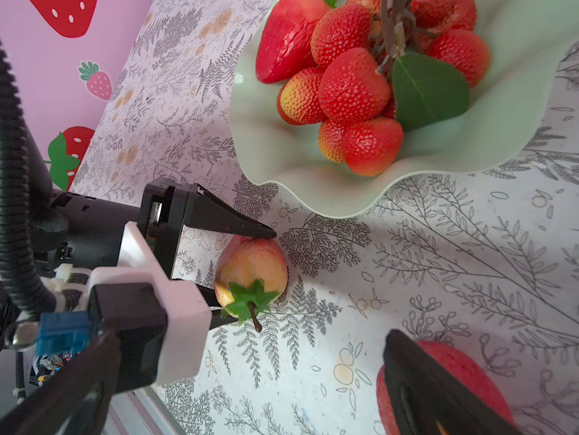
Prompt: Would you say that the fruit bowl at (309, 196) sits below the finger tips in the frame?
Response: no

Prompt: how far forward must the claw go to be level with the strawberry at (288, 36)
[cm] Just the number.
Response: 18.0

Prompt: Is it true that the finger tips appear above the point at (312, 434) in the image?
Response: yes

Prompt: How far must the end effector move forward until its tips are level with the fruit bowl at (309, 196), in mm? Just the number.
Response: 88

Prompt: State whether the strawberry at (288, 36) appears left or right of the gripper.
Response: right

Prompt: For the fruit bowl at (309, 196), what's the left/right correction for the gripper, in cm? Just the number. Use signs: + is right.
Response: +3.8

